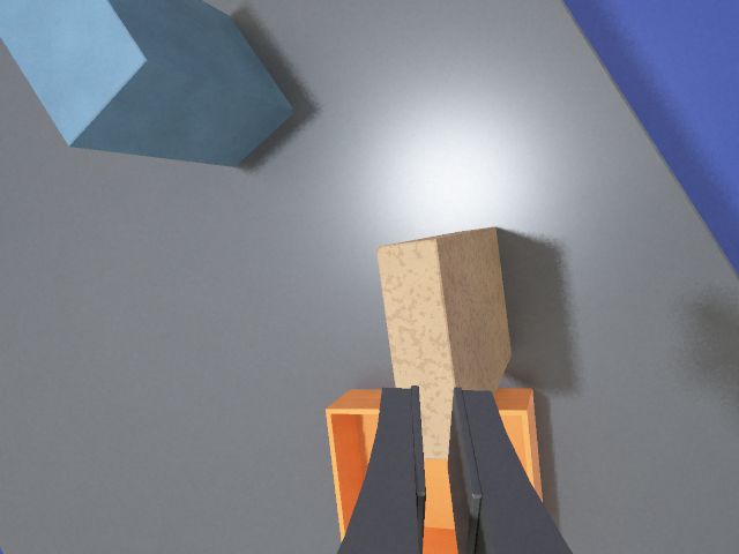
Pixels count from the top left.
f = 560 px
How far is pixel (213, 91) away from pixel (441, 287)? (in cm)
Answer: 22.9
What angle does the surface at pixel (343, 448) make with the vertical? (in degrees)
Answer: 0
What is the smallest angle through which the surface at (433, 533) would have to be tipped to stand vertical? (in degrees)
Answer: 1
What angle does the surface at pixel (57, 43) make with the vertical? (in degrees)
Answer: 90
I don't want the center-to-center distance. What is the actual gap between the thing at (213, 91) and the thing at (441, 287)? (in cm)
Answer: 17.4
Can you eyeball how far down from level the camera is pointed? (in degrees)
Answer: 69
